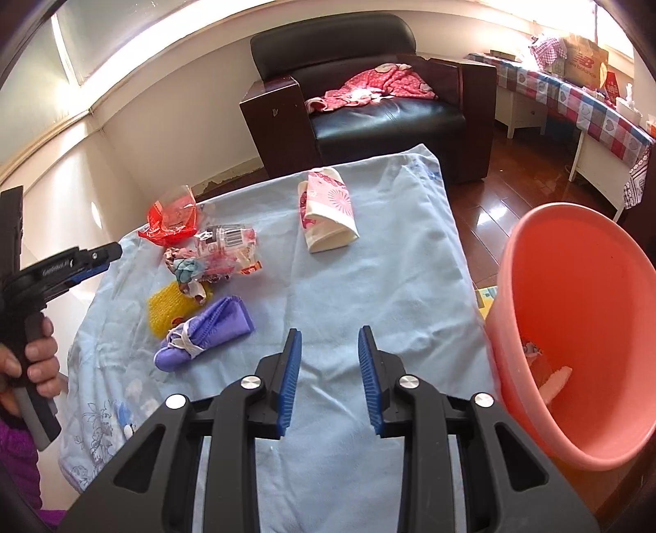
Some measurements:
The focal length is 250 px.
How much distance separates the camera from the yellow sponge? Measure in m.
0.217 metres
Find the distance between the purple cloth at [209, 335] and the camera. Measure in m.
0.189 metres
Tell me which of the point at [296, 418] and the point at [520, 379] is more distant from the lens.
The point at [296, 418]
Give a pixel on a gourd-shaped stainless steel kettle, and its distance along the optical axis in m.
Not in this picture
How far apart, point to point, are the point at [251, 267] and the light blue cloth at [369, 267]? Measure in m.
0.103 metres
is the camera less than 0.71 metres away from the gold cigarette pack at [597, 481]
Not in frame
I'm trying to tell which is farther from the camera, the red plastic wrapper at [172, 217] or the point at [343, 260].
The red plastic wrapper at [172, 217]
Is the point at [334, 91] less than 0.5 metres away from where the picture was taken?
No
